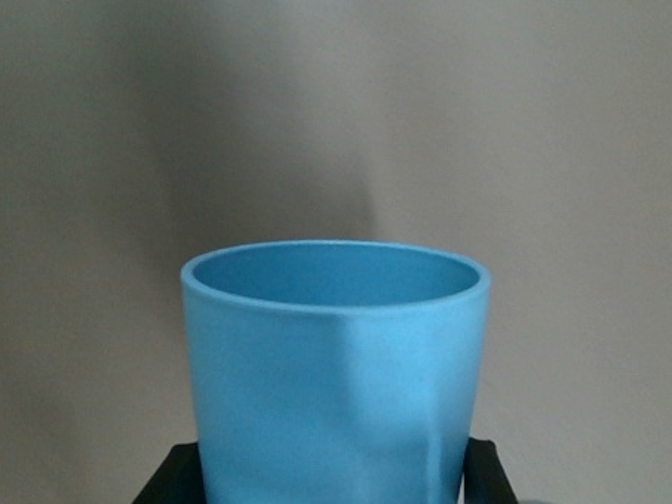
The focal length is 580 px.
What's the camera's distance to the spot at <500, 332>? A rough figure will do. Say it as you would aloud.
two hundred forty-four millimetres

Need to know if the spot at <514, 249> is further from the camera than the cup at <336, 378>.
yes

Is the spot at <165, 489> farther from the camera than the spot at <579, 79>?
no

